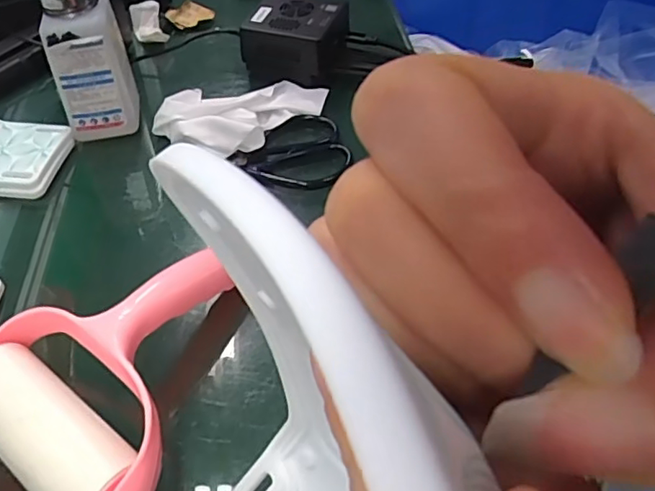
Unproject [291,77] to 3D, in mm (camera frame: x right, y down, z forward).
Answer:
(-31, -146, 487)

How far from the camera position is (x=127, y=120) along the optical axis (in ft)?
1.435

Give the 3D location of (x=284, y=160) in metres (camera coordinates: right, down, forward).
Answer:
(-0.033, -0.064, 0.431)

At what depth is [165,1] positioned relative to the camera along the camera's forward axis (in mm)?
592

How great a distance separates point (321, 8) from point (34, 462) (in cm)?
40.2

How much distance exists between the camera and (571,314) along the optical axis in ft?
0.239

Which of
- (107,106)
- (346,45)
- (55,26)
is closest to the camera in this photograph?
(55,26)

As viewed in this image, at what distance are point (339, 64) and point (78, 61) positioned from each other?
220 mm

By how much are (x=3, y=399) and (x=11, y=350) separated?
3.3 centimetres

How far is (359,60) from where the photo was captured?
1.648ft

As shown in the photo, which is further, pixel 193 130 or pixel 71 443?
pixel 193 130

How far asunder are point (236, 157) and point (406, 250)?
14.01 inches

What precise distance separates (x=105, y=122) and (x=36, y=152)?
2.29 inches

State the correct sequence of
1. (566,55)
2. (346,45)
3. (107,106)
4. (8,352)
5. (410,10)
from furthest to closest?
(410,10)
(566,55)
(346,45)
(107,106)
(8,352)

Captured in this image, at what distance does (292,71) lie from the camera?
1.583ft

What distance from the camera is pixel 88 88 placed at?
408mm

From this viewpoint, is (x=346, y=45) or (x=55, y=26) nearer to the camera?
(x=55, y=26)

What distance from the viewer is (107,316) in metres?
0.281

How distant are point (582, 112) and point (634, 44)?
32.82 inches

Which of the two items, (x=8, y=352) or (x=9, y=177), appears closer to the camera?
(x=8, y=352)

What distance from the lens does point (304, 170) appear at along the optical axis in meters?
0.429

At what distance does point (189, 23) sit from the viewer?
1.876 feet

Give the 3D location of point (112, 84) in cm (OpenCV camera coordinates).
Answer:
(-16.4, -12.3, 41.1)
